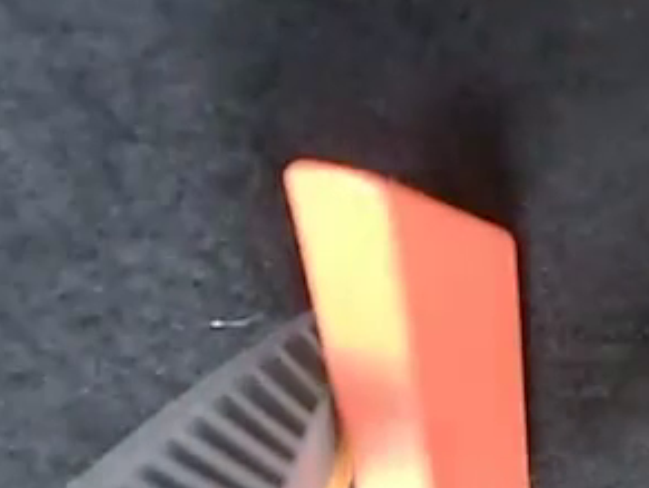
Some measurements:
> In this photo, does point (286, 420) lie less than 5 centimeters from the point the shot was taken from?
no
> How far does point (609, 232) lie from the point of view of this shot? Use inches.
about 4.0 inches
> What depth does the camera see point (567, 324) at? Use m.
about 0.112 meters
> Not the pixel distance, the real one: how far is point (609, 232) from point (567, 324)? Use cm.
about 1.4 centimeters
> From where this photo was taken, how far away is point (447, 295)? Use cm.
about 10.1 centimeters
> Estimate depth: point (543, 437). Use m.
about 0.126 meters
